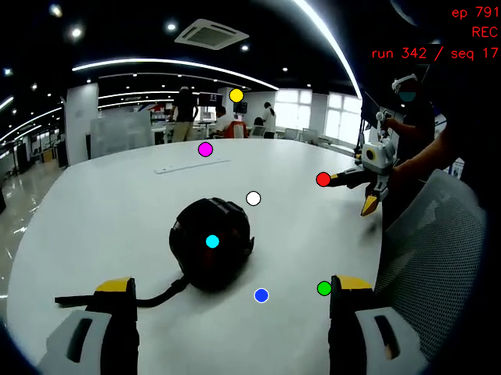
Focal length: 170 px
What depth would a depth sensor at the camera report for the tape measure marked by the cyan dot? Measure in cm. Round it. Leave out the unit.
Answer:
14
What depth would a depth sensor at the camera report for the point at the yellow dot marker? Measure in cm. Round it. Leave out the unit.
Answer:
615
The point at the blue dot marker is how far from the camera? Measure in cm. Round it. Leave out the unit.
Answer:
16
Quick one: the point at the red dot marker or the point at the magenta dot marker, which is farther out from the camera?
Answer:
point at the magenta dot marker
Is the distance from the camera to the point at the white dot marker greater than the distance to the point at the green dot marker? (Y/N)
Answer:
Y
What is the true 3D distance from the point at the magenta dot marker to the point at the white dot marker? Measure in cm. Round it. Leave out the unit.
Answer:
53
